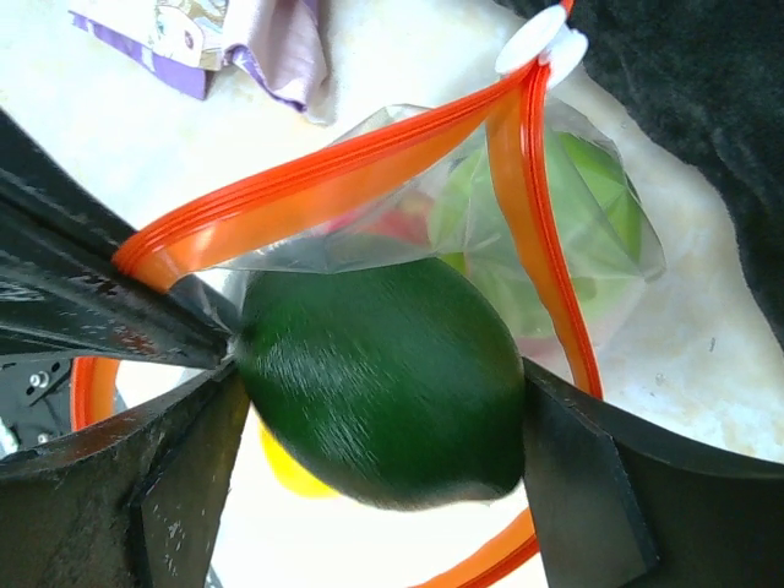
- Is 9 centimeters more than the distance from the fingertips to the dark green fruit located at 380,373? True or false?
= True
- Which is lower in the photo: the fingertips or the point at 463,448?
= The point at 463,448
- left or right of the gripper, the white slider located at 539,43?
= right
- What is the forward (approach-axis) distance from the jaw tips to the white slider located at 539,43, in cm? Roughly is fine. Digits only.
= 2
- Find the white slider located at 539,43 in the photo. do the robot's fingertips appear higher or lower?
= Lower
